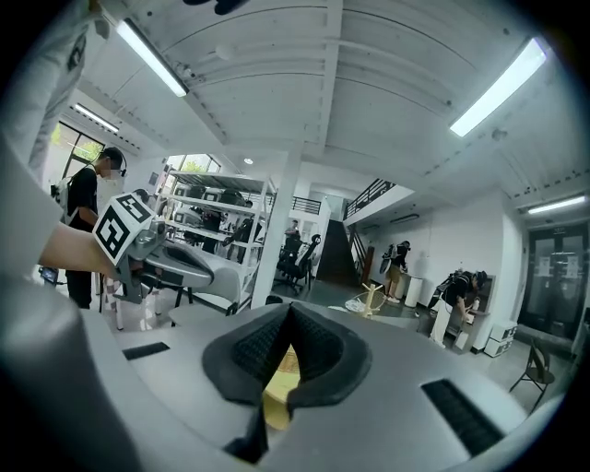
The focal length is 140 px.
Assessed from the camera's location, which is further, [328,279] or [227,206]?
[328,279]

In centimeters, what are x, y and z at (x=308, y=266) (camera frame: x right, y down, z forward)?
(26.5, 59.5, 253.4)

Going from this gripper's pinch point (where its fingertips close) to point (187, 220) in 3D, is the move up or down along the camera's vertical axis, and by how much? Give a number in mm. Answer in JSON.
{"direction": "up", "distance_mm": 259}

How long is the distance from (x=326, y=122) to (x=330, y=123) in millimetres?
239

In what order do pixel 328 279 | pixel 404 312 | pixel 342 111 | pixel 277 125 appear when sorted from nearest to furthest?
pixel 342 111
pixel 277 125
pixel 404 312
pixel 328 279

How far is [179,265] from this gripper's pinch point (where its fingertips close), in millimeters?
176

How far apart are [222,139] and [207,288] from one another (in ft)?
8.27

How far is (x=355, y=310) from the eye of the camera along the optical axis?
162.0 centimetres

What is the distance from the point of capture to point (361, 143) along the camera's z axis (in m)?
1.73

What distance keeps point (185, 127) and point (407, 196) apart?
4525 millimetres

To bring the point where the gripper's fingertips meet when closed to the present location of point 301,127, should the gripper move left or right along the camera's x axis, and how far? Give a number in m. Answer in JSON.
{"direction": "right", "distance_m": 0.122}

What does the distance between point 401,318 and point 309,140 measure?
133.22 inches

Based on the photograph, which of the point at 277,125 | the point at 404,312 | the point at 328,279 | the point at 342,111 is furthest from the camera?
the point at 328,279

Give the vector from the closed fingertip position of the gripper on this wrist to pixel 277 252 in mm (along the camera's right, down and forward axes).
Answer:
(-246, 202, 1923)

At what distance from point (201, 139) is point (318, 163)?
245.1 centimetres

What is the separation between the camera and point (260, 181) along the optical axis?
1630 millimetres

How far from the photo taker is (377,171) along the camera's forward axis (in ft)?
6.34

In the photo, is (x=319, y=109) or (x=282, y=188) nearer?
(x=319, y=109)

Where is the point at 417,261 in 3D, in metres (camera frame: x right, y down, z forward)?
(3.120, 0.672, 2.815)

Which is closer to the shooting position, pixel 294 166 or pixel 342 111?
pixel 342 111

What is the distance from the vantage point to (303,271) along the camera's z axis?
2.27m

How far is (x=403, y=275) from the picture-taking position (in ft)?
9.90

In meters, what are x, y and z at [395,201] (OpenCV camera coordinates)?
(2.267, -0.747, 2.647)

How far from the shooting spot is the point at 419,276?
2.60m

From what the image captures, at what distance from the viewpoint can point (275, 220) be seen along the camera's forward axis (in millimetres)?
2036

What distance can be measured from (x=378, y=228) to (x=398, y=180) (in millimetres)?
3476

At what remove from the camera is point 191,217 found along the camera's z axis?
5.837 ft
